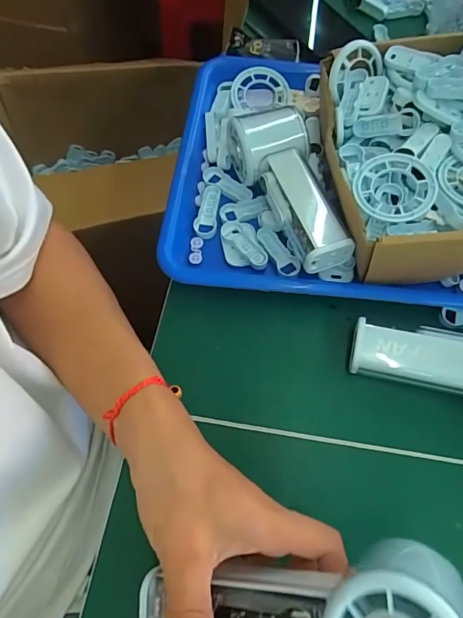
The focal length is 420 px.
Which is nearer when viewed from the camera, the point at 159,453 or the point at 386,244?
the point at 159,453

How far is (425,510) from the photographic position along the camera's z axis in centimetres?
28.3

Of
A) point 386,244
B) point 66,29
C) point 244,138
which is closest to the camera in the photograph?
point 386,244

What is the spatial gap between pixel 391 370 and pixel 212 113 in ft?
0.907

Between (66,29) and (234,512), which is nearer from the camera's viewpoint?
(234,512)

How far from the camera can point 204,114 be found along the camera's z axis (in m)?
0.387

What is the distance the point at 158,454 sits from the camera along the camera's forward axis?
22.4 centimetres

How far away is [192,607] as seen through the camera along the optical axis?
0.200 m

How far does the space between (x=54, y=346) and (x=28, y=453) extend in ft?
0.199

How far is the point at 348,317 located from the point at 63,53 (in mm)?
1026

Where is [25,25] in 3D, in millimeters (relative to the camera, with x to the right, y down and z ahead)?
(-449, -629, 941)

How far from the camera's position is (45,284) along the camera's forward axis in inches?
11.23

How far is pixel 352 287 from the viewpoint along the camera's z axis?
31.2 centimetres

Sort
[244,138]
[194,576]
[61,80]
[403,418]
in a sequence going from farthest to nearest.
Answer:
[61,80] → [244,138] → [403,418] → [194,576]

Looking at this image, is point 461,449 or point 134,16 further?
point 134,16

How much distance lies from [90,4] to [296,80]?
1.107 m

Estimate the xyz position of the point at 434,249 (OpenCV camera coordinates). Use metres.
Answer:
(0.138, -0.040, 0.272)

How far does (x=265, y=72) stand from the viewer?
1.309 ft

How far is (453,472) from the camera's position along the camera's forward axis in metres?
0.289

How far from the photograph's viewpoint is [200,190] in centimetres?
37.2

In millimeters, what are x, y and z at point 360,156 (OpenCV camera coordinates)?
(102, -120, 315)

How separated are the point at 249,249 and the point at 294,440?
0.495 feet

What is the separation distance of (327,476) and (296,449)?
0.089 feet
